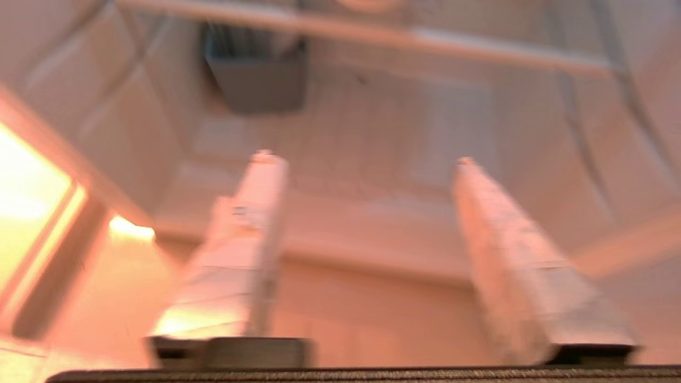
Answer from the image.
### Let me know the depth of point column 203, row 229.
About 31.2cm.

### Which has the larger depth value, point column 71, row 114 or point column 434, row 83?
Point column 434, row 83 is further.

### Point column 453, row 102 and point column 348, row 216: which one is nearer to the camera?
Point column 348, row 216 is nearer.

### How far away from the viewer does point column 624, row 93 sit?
Around 17.8cm.

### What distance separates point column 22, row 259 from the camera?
I'd estimate 30.5cm.

